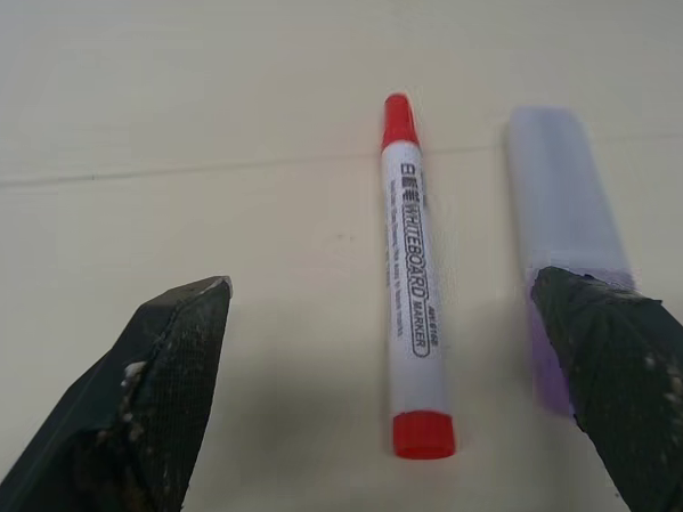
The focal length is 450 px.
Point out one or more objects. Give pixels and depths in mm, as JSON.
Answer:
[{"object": "lavender marker", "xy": [560, 222], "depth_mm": 135}, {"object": "red marker", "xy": [414, 275], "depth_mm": 127}]

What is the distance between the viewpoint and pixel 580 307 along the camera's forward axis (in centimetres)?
8.2

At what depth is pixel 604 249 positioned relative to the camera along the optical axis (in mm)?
128

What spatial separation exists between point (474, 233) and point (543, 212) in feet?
0.077

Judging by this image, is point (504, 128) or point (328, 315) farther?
point (504, 128)

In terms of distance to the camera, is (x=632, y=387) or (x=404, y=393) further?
(x=404, y=393)

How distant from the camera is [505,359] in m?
0.124

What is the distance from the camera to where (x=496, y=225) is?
15.5 cm

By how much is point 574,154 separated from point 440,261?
0.061 meters

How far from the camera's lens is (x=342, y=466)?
10.7 centimetres

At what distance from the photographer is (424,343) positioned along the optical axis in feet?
0.376

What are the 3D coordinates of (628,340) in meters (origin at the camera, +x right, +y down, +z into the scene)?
(0.044, 0.013, 0.069)

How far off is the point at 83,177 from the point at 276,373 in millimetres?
117

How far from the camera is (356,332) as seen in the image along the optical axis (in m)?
0.131

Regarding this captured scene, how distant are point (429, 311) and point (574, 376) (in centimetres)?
4.3

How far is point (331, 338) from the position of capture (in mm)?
129

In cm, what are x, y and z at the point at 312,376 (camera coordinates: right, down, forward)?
(-0.7, 3.2, 12.1)

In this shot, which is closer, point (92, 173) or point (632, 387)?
point (632, 387)
